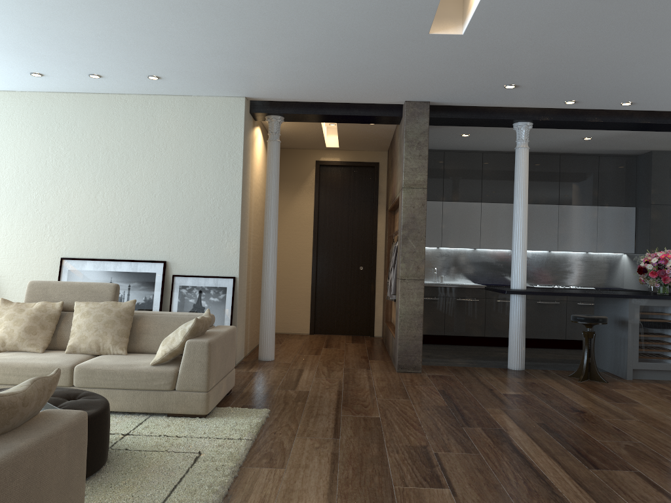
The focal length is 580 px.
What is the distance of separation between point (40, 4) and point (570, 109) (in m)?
5.43

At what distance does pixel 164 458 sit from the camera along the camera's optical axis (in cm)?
338

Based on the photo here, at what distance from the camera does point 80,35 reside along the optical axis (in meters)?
4.80

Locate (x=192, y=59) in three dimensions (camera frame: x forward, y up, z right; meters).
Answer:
(5.30, 1.75, -1.30)

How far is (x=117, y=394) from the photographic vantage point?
167 inches

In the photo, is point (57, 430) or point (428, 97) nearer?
point (57, 430)

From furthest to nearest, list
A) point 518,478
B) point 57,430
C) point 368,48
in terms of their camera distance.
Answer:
point 368,48 → point 518,478 → point 57,430

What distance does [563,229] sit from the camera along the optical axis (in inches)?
355

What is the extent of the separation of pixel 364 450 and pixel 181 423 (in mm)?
1333

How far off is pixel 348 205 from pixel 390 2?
18.1ft

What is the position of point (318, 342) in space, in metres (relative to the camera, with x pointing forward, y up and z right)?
(8.53, -1.33, -0.25)

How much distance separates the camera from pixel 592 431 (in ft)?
14.1

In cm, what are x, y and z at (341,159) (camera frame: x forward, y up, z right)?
(937, 149, 9)

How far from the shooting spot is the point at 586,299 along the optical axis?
8.59m

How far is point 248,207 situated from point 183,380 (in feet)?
10.0

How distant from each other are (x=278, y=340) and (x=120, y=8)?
532 cm

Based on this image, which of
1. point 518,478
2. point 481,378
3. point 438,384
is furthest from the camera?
point 481,378

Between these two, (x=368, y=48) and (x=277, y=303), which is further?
(x=277, y=303)

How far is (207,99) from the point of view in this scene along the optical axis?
649cm

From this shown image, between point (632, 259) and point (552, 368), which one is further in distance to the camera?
point (632, 259)

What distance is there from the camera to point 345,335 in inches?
373

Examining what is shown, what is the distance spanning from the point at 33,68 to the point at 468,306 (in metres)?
6.31

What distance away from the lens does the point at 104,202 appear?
650 cm
